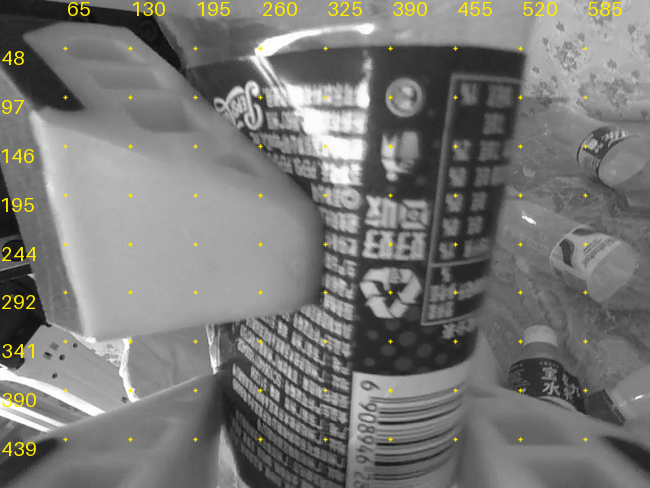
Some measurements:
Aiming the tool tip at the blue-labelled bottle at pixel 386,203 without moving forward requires 0.6 centimeters to the right and 5.5 centimeters up.
